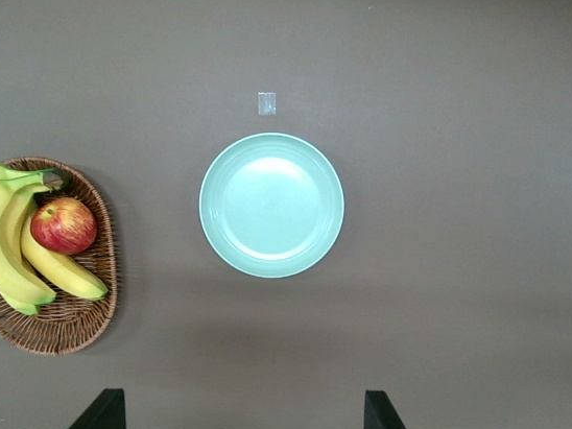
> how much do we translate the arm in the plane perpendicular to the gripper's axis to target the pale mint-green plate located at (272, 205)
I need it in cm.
1.2 centimeters right and 8.3 centimeters up
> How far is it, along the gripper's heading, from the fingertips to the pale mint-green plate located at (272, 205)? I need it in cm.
41.7 centimeters
